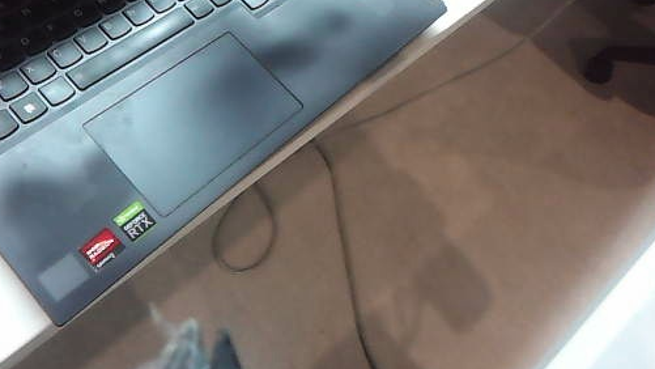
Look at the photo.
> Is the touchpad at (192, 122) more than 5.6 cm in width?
Yes
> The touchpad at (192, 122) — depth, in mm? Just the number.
370
